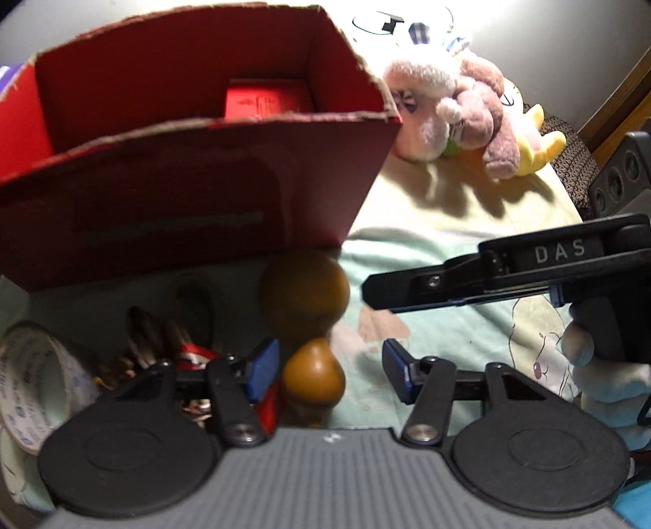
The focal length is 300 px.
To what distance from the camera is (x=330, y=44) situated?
0.633 ft

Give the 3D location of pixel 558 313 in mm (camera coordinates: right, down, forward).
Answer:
(247, 47, 267)

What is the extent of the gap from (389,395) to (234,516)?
0.19m

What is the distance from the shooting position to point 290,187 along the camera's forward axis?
163 mm

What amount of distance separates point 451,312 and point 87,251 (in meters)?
0.29

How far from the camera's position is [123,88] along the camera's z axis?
210 mm

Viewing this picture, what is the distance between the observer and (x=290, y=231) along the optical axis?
0.680ft

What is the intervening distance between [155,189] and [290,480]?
14.2 centimetres

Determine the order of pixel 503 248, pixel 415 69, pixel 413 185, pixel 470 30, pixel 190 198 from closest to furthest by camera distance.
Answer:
pixel 503 248, pixel 190 198, pixel 415 69, pixel 413 185, pixel 470 30

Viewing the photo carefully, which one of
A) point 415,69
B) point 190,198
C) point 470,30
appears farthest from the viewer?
point 470,30

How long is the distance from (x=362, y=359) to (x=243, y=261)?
0.12 m

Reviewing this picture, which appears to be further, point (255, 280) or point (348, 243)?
point (348, 243)

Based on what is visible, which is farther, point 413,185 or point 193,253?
point 413,185

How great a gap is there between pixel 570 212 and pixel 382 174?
0.34 m

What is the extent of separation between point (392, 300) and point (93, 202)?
16.4 cm

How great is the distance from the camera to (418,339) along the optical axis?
23.2cm

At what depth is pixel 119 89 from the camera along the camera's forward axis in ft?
0.68

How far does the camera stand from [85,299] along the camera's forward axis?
181 mm

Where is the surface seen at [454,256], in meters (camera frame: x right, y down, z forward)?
(0.115, -0.014, 0.276)

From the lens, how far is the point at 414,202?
0.958ft

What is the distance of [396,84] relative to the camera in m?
0.25

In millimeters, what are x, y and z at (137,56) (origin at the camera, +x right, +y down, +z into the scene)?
(-189, -205, 187)

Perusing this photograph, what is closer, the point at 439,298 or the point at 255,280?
the point at 439,298
